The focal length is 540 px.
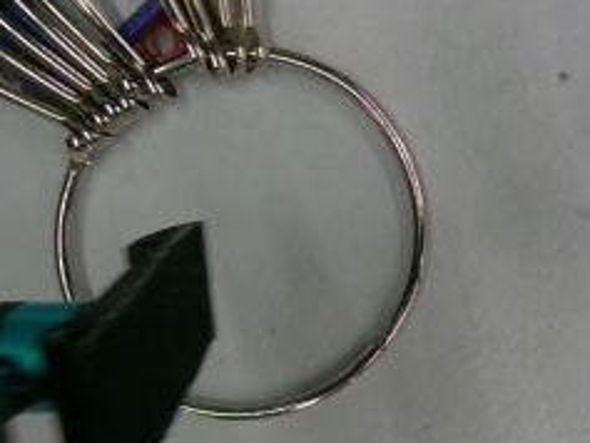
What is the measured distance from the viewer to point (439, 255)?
12.7cm

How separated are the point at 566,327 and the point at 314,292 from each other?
62 millimetres

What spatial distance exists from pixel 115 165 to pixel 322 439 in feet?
0.27

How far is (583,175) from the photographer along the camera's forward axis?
4.77 inches

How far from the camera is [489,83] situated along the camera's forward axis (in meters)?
0.12

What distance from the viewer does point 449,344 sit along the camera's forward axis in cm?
12.8

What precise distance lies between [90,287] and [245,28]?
7.2 centimetres

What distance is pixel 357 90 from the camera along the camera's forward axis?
0.12 m

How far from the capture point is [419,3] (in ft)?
0.40

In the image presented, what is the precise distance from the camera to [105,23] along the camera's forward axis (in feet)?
0.41

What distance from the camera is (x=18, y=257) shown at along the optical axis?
0.457ft

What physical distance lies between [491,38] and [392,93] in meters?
0.03

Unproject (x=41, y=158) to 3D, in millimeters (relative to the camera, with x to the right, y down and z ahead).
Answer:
(-59, -15, 136)

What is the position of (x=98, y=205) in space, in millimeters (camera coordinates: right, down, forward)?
(-46, -4, 136)

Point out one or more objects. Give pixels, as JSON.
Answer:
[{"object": "large silver key ring", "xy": [245, 230]}]
